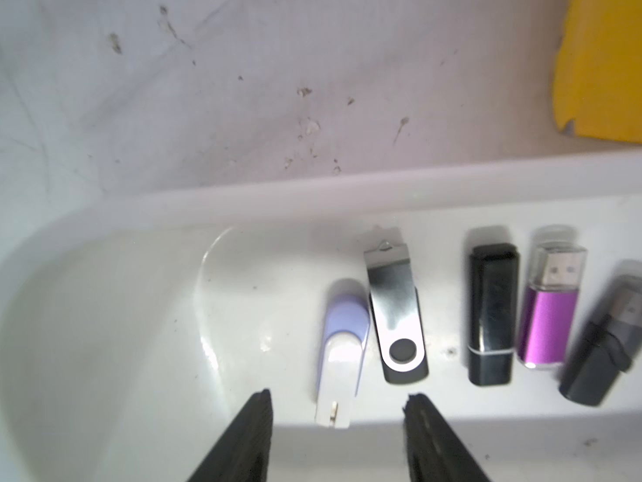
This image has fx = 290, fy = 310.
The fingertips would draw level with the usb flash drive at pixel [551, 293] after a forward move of 3 cm.
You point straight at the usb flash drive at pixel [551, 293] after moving 8 cm to the right and 2 cm up.
